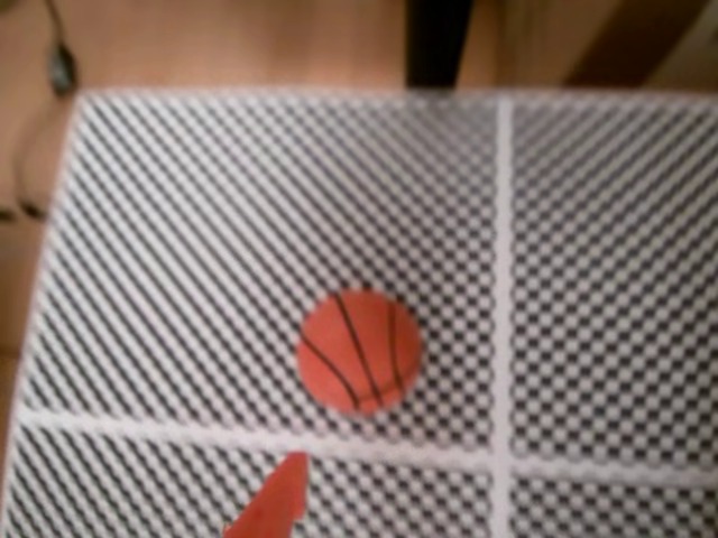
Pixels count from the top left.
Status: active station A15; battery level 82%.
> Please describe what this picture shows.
The picture shows a small orange-red ball with black lines, resembling a basketball, resting on a black-and-white patterned surface, with a red gripper tip at the lower edge and a brownish floor in the background.
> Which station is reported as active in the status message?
Station A15.
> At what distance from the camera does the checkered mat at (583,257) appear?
Approximately 21.0 centimeters
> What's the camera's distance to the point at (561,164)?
Approximately 21.8 centimeters
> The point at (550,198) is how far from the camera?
Approximately 21.5 centimeters
